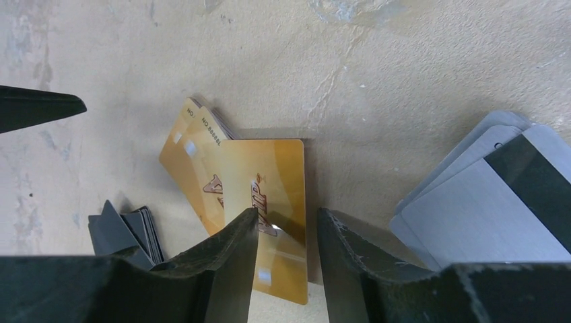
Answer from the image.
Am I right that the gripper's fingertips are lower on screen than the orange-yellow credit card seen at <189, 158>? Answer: Yes.
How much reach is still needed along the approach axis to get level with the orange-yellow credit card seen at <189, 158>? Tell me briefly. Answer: Approx. 1.8 inches.
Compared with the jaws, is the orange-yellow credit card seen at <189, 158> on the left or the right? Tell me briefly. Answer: My answer: left.
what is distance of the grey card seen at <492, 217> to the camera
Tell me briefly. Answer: Close to 3.9 inches.
